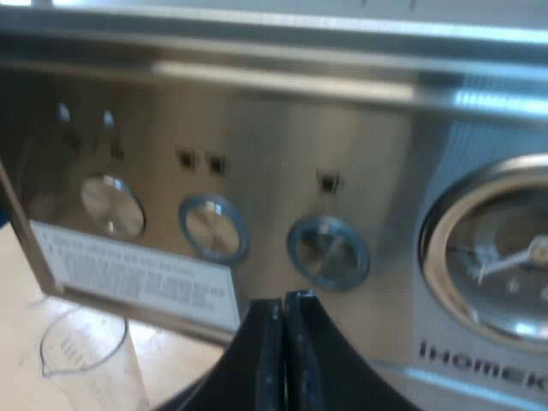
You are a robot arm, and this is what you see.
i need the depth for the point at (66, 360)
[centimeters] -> The point at (66, 360) sits about 32.2 centimeters away.
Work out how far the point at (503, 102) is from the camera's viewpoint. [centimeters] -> I'd say 9.0 centimeters.
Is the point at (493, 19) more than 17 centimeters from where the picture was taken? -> no
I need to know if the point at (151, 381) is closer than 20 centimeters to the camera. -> no
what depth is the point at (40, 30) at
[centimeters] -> 12.1 centimeters.
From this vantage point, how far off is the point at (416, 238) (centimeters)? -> About 11.2 centimeters from the camera.
